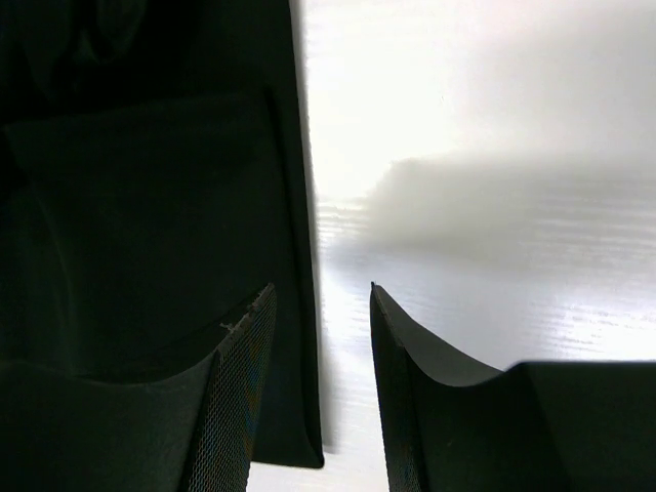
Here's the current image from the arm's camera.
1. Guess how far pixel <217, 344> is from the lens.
~90 mm
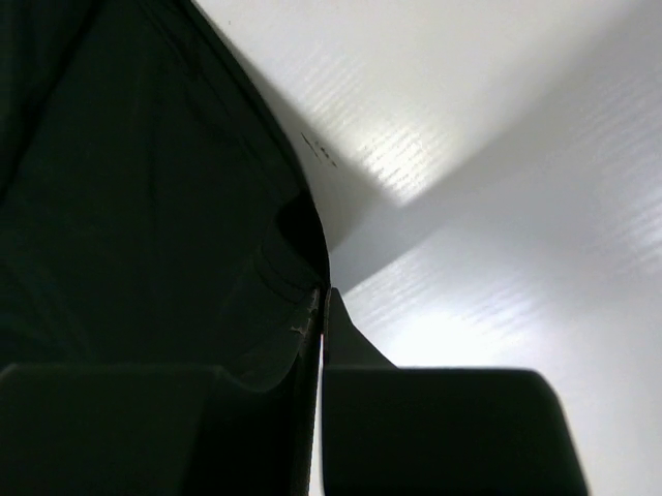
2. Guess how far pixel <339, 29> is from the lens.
~165 mm
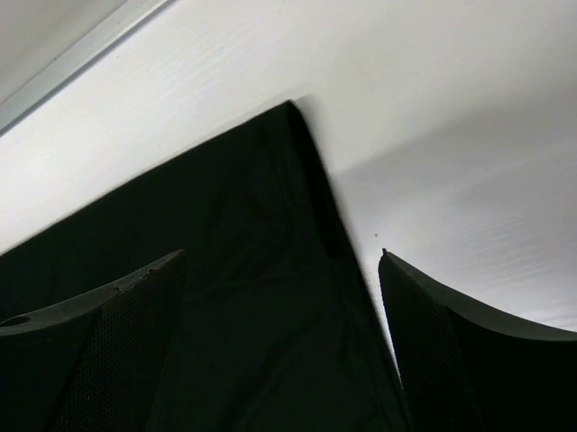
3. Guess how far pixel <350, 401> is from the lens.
~248 mm
